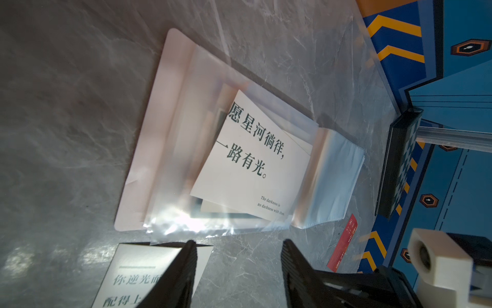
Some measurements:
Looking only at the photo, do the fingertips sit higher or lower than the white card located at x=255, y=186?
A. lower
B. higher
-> A
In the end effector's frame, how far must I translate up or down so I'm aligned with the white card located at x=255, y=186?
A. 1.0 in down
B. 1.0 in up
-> A
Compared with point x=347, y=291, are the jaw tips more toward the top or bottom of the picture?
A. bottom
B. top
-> B
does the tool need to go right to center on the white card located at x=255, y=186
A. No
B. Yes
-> B
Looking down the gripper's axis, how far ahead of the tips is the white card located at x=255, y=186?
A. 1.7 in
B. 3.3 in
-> B
